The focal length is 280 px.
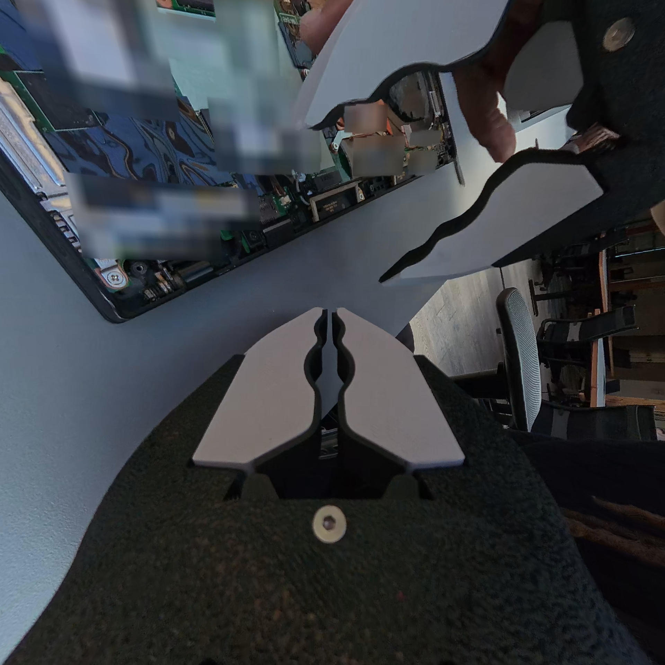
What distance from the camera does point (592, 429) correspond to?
1683 mm

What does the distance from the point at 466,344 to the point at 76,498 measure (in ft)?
8.354

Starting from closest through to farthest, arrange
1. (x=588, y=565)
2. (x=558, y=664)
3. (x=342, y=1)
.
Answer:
(x=558, y=664)
(x=342, y=1)
(x=588, y=565)

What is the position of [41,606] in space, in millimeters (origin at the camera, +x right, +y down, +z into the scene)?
(-85, 80, 82)

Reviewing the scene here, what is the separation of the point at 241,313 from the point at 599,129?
0.145 metres

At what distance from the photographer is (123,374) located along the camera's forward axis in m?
0.098

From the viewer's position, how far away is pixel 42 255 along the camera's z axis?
0.085 m

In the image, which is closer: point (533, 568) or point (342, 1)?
point (533, 568)

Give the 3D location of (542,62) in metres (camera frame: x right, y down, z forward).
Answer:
(0.074, -0.094, 0.098)

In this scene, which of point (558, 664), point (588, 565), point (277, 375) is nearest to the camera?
point (558, 664)

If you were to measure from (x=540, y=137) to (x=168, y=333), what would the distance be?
0.675 meters

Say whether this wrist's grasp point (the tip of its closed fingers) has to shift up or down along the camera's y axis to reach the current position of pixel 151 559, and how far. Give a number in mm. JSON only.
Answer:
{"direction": "down", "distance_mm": 46}

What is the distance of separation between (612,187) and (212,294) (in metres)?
0.151

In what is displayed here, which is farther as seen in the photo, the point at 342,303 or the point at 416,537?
the point at 342,303

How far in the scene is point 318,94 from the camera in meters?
0.105

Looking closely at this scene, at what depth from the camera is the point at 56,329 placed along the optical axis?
3.41 inches

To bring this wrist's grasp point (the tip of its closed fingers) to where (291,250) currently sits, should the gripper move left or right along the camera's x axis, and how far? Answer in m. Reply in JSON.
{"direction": "left", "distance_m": 0.021}

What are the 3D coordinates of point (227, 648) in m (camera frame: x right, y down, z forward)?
(-0.014, 0.042, 0.037)

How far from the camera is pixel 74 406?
8.9cm

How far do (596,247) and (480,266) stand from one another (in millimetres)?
5093

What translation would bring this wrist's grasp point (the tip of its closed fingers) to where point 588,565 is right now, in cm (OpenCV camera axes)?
(13.6, 13.3, 0.4)

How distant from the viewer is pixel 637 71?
74 millimetres

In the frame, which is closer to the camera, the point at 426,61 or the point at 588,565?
the point at 426,61

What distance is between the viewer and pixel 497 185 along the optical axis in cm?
10.4

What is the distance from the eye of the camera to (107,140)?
88mm

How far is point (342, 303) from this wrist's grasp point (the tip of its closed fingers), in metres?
0.035

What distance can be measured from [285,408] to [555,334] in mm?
3388
